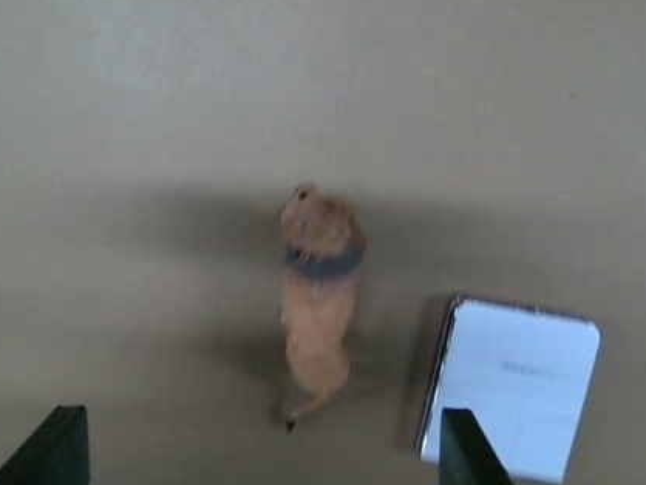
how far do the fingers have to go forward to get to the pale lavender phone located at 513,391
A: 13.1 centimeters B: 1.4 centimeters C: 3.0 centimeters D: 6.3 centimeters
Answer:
A: 13.1 centimeters
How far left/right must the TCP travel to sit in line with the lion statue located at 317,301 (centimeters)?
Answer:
Right: 1.6 centimeters
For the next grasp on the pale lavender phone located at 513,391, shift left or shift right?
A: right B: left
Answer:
A: right
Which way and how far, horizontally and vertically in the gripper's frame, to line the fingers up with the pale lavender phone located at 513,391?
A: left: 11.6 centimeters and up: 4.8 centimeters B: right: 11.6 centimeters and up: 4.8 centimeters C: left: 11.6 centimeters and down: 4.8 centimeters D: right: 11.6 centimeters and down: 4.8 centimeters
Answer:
D: right: 11.6 centimeters and down: 4.8 centimeters
